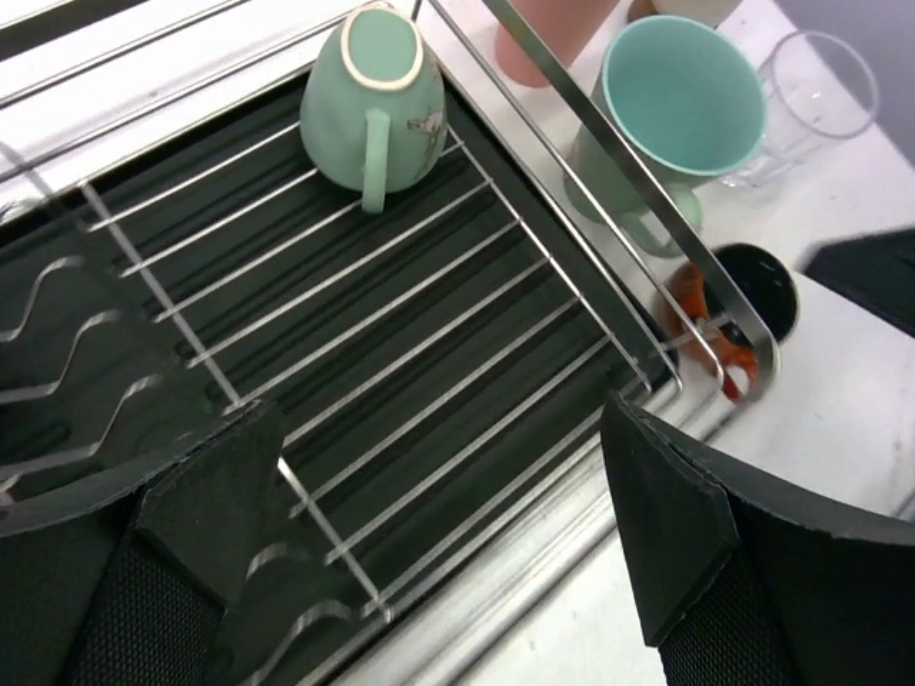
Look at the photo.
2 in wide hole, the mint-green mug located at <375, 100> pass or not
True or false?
False.
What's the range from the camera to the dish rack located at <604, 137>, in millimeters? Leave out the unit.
268
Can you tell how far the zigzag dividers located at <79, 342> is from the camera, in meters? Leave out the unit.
0.303
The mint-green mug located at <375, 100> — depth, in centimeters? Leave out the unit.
27.3
